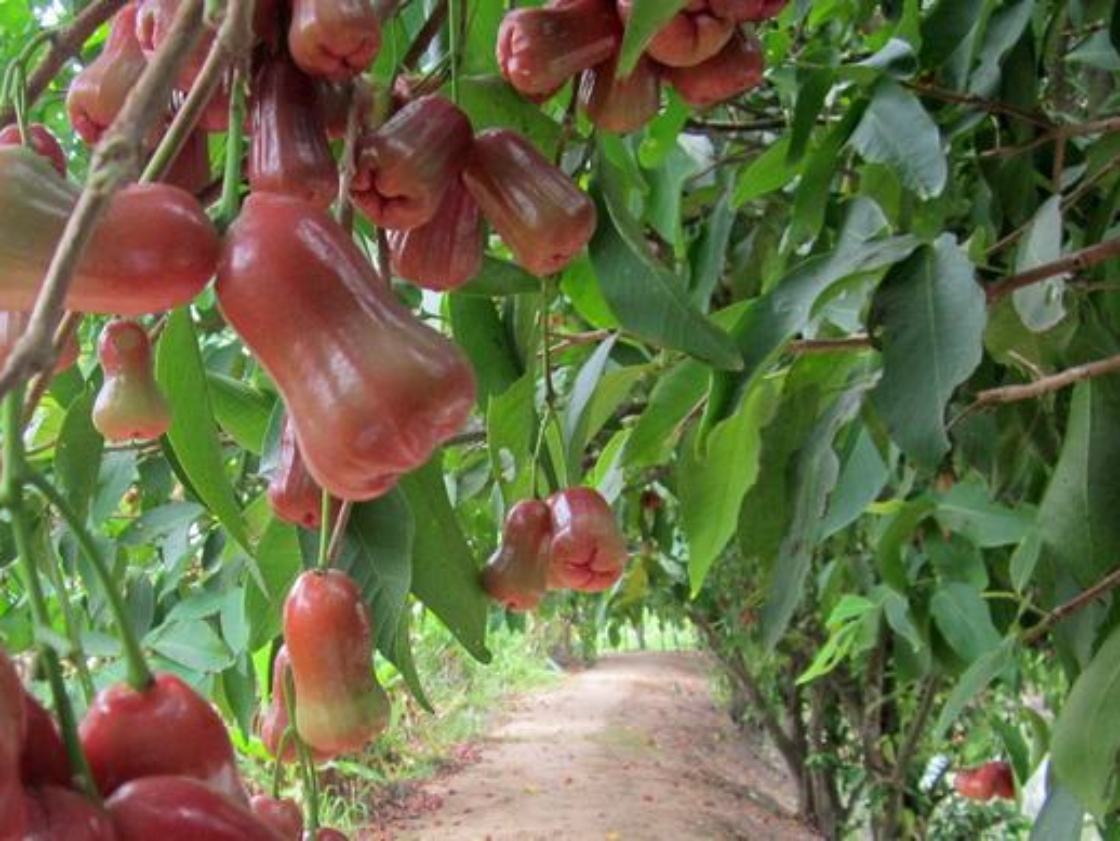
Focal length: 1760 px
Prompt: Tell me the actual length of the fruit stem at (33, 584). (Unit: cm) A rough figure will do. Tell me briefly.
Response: 9cm, roughly.

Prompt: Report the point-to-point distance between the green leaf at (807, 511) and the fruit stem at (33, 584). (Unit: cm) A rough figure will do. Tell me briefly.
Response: ~67cm

